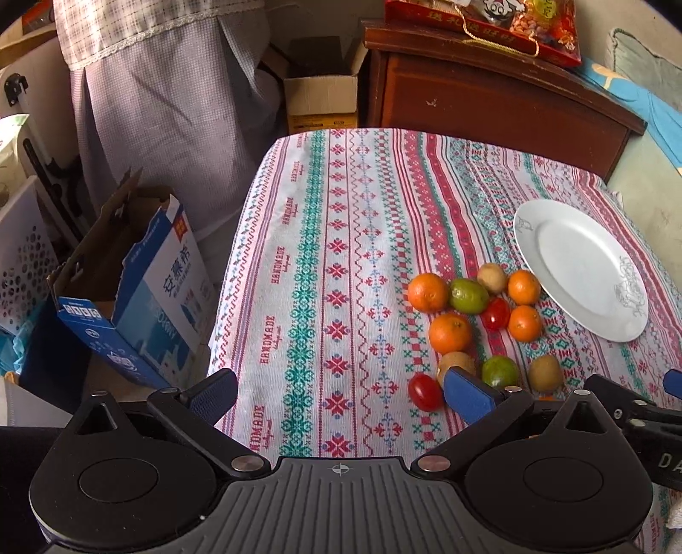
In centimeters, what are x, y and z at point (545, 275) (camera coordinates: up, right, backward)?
(1.9, 19.7, -26.2)

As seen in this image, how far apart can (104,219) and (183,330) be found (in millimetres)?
237

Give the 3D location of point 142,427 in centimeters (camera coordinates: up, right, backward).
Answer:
(-4.0, -6.1, -7.6)

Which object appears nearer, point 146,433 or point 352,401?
point 146,433

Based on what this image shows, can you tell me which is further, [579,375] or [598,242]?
[598,242]

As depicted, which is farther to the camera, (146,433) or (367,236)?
(367,236)

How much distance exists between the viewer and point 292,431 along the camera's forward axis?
0.183 meters

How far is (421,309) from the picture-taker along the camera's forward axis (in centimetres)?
23.4

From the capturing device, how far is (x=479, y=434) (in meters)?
0.069

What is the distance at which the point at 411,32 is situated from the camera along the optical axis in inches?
10.92

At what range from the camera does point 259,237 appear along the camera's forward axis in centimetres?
28.3

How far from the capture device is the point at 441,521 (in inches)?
1.70

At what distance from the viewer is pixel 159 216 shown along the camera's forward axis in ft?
1.251

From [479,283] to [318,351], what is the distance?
13.8 centimetres

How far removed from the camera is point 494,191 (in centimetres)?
34.6

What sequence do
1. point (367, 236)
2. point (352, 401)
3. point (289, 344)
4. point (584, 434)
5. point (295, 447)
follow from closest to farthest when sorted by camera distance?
point (584, 434)
point (295, 447)
point (352, 401)
point (289, 344)
point (367, 236)

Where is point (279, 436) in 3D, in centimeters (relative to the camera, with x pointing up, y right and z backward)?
(-8.7, -3.8, -18.0)

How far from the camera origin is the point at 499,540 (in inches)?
1.43

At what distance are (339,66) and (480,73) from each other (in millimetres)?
475

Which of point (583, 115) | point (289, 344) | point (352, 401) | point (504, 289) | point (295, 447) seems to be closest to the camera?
point (295, 447)

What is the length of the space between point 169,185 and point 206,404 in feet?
1.594

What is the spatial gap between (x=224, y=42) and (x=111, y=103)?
0.194 metres

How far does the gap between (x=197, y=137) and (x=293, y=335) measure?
0.395 meters
